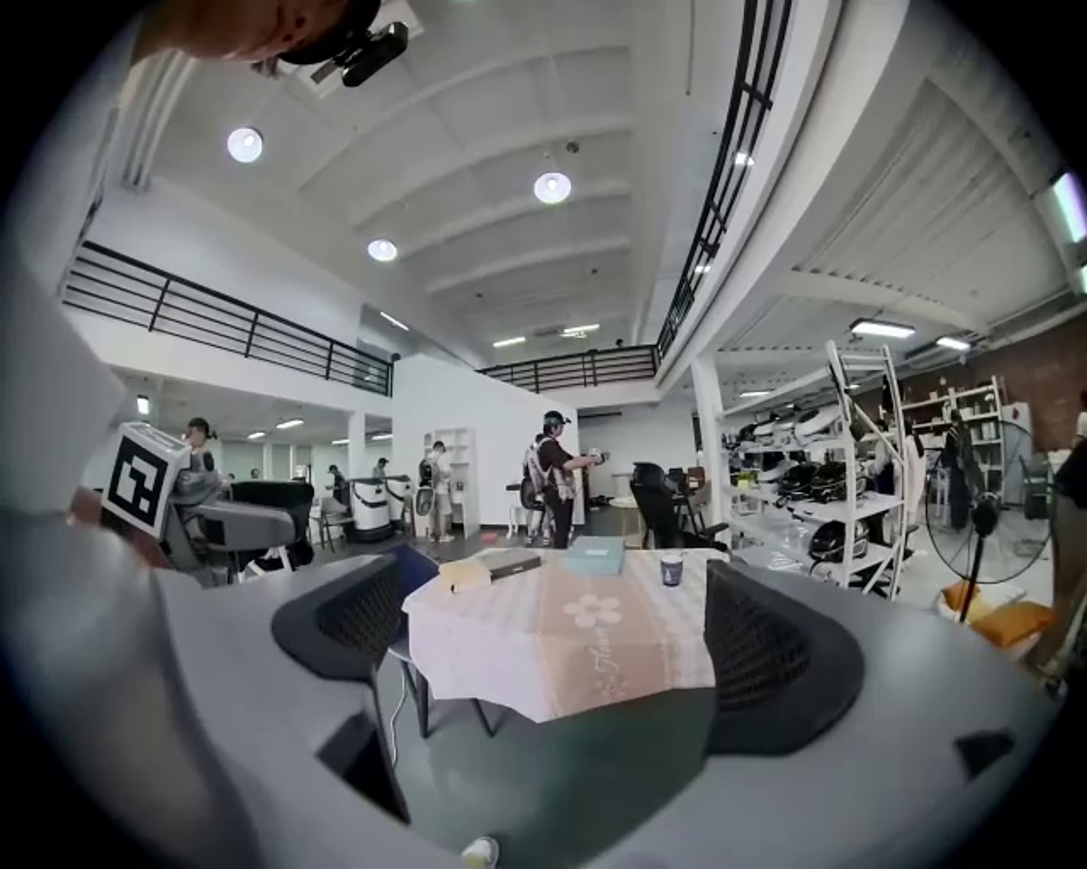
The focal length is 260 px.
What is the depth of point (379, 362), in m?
5.084
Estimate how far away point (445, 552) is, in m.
3.299
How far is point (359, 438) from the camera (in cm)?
430.7
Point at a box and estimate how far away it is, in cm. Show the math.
Pixel: (595, 552)
Opposite edges: (566, 555), (624, 555)
Apparent size = 624 - 566 = 58 px
Real size ≈ 23.6 cm
Distance from the camera = focal length * real size / apparent size = 260 * 23.6 / 58 = 105.8 cm
